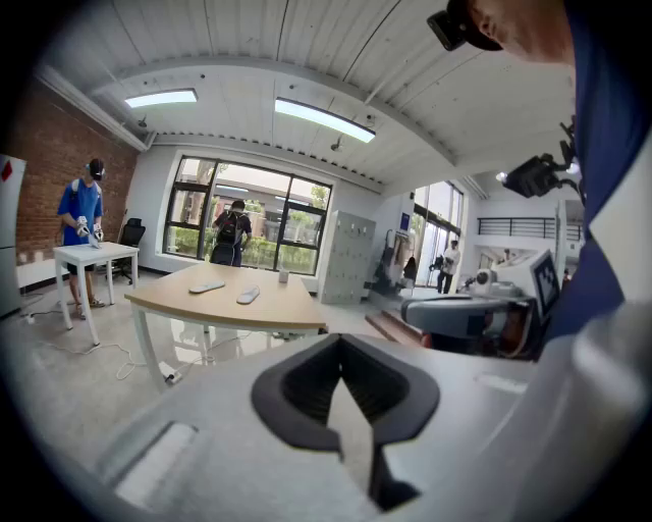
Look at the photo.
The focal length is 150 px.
In the actual world, pixel [465, 312] is how far from pixel [328, 309]? No need to be exact. -> That's roughly 9 feet.
In the actual world, pixel [209, 204] is how far from pixel [257, 132]? No need to be exact. -> That's roughly 6 feet.
In the actual world, pixel [208, 277] is how far from pixel [293, 119]? No need to be exact. -> That's roughly 8 feet.
